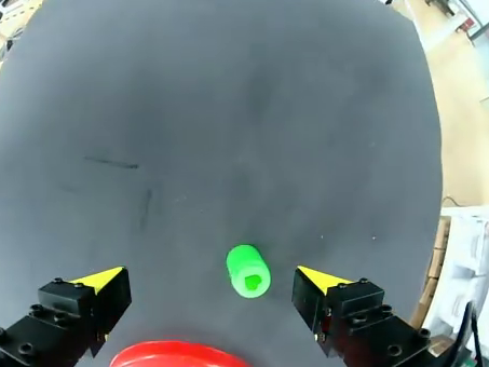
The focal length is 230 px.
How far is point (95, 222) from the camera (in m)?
0.188
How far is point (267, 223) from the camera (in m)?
0.186
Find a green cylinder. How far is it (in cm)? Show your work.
Location: (249, 273)
Edge pixels: (230, 277), (265, 265)
Apparent span = √((265 − 230)² + (277 − 265)²) = 37 px
Physical span ≈ 2.3 cm
Depth = focal length × physical span ÷ apparent span = 230 × 2.3 ÷ 37 = 14.3 cm
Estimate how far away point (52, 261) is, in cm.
18.7
